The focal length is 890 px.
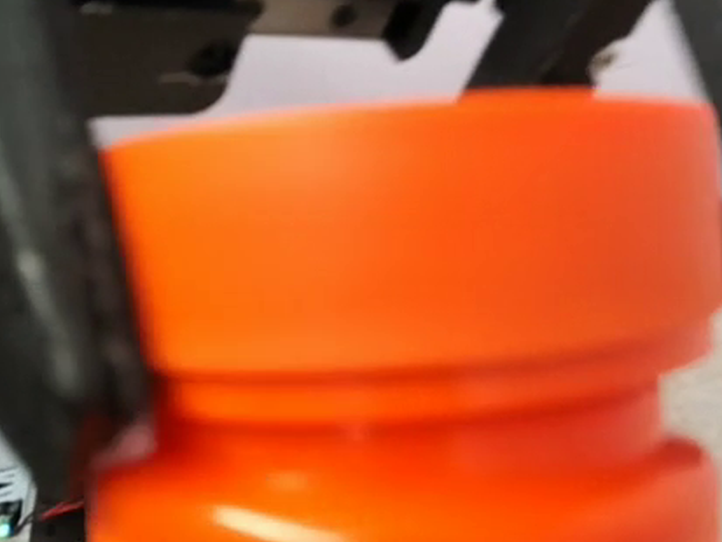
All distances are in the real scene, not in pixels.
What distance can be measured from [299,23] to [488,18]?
0.67 m

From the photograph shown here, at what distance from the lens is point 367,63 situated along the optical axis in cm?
77.6

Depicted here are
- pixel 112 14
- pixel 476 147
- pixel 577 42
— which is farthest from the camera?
pixel 577 42

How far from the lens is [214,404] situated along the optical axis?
0.06m

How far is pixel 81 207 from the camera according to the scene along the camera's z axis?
5.8cm

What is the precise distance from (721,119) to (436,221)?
85 millimetres

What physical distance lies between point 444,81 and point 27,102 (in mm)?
764

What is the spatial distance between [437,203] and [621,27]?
115 mm

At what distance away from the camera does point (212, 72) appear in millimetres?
137

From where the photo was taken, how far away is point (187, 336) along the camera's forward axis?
6.1cm

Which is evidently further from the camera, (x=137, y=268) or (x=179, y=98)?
(x=179, y=98)

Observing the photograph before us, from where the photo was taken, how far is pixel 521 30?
15.4 cm

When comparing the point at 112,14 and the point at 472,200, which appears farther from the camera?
the point at 112,14

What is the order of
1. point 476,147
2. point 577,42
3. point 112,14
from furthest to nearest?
point 577,42 > point 112,14 > point 476,147

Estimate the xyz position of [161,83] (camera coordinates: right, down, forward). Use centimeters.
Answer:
(-3.1, -2.9, 13.3)

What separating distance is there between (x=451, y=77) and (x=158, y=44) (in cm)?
69.6

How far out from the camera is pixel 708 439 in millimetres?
571

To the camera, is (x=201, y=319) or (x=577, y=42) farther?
(x=577, y=42)

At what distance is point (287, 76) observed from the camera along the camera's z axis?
0.76 meters

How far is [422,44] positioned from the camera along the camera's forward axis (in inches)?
6.76

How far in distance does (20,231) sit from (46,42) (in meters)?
0.01

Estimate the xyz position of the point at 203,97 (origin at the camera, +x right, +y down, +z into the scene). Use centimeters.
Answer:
(-2.5, -2.8, 14.0)

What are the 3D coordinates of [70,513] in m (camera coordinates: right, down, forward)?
(-0.192, 0.160, 0.567)
